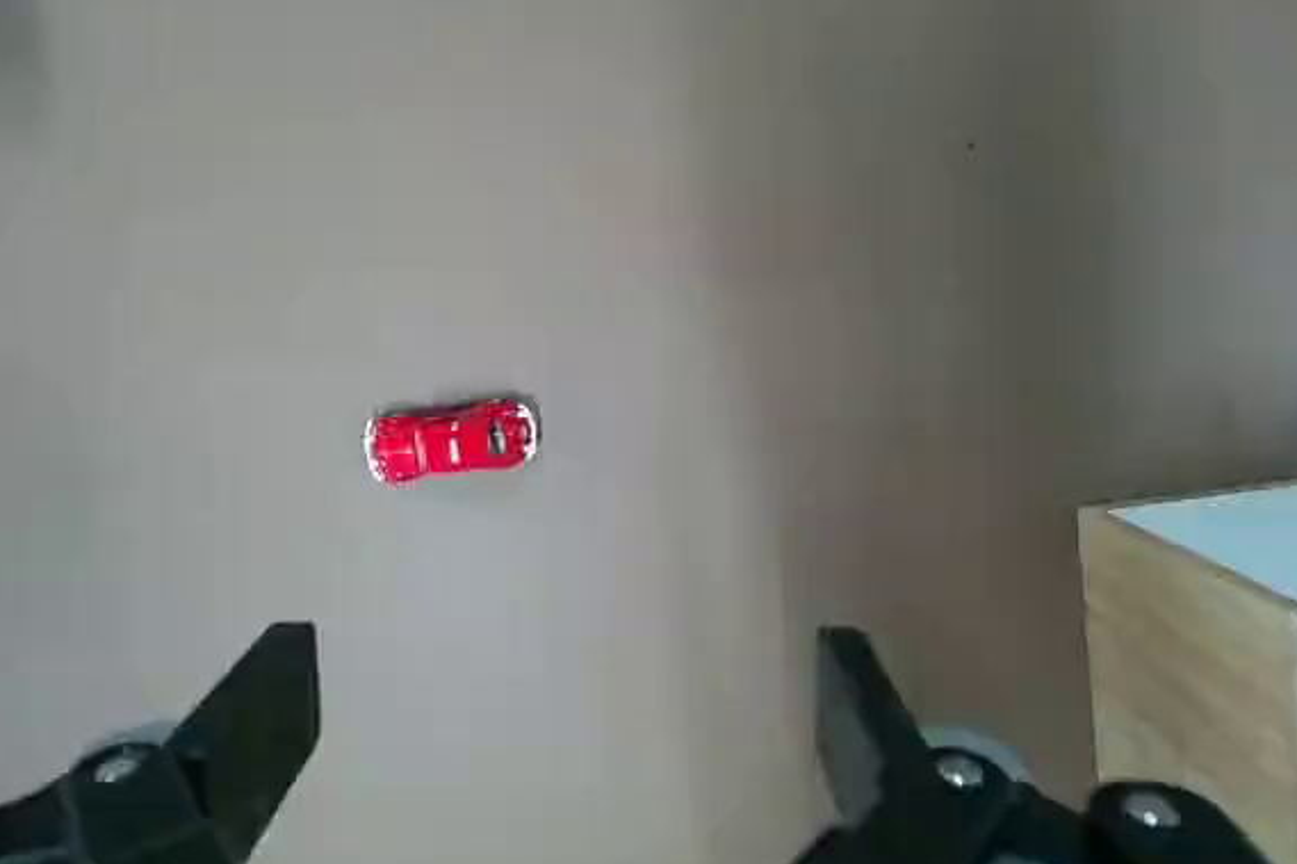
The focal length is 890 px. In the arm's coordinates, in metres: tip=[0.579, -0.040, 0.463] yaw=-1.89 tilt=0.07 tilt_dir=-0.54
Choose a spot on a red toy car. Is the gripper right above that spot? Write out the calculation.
Red toy car: at (486, 434)
Going straight down, the gripper lands at: (609, 390)
Offset right in the picture: about -0.082 m
Offset up in the picture: about -0.027 m
Picture right, in the arm's axes = (cos(yaw), sin(yaw)) = (cos(-1.89), sin(-1.89)) = (-0.314, -0.949)
Picture up, in the arm's axes = (-sin(yaw), cos(yaw)) = (0.949, -0.314)
Move = offset right * picture right + offset up * picture up = -0.082 * (-0.314, -0.949) + (-0.027) * (0.949, -0.314) = (0.000, 0.086) m
New position = tip + move = (0.579, -0.040) + (0.000, 0.086) = (0.579, 0.046) m
Distance to move = sqrt(0.000^2 + 0.086^2) = 0.086 m
Lined up (within 0.02 m)? 0.086 >= 0.02, so no
